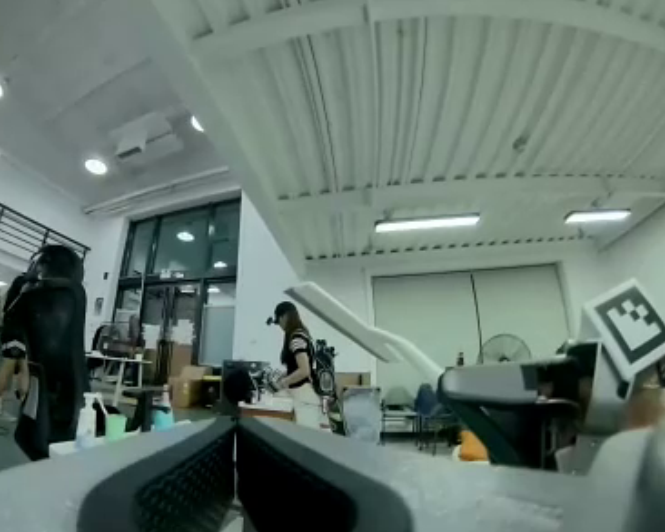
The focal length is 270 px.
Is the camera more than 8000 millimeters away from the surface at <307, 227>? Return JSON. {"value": false}
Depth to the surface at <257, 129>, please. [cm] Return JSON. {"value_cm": 205.2}
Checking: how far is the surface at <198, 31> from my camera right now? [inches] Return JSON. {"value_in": 47.0}
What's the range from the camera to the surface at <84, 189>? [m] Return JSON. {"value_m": 4.541}
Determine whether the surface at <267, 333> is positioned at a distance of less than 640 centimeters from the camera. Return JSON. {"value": true}
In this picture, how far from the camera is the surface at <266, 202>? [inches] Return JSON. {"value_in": 104.6}
